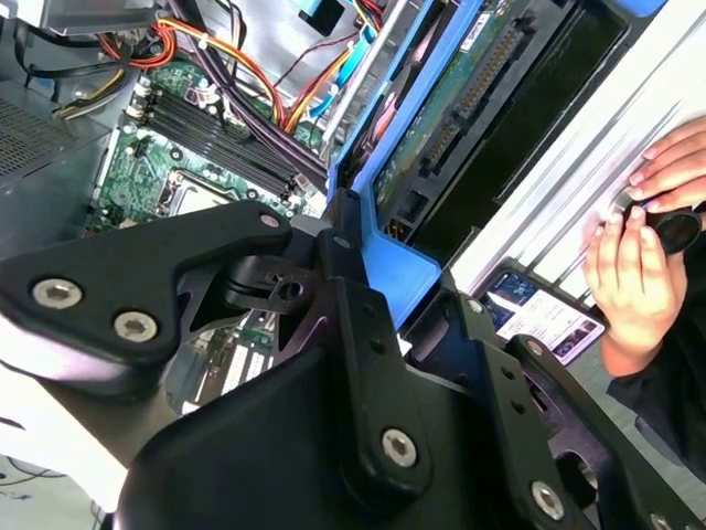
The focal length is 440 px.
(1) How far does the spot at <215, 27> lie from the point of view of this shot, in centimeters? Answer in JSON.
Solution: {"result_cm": 35.2}
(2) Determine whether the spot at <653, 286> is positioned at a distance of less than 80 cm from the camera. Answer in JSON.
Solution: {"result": true}
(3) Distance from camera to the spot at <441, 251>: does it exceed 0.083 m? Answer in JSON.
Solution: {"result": true}
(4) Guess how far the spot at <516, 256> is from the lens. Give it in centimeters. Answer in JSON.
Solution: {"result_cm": 46.4}
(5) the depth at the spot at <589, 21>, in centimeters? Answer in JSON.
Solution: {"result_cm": 10.7}
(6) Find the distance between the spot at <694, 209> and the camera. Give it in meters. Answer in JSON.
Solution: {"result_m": 0.392}
